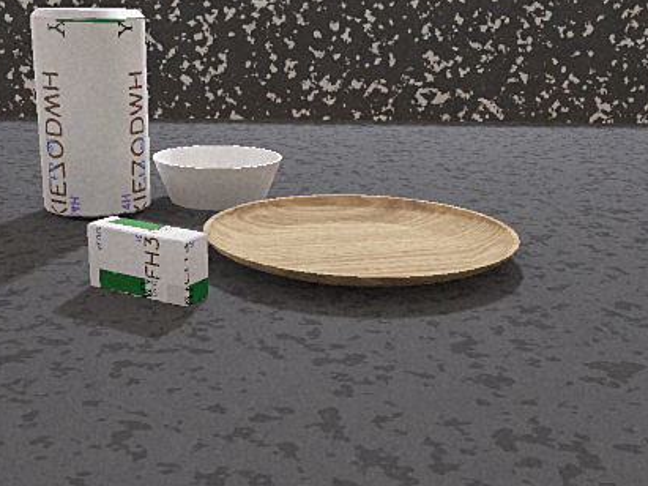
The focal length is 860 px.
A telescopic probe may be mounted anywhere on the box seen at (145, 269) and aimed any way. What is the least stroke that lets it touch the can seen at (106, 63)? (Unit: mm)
106
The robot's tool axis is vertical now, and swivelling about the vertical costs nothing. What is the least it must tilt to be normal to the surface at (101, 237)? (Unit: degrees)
90
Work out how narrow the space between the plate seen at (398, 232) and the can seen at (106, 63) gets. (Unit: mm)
64
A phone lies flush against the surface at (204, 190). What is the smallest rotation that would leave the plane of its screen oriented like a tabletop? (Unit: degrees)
69
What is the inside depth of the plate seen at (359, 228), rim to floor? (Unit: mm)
11
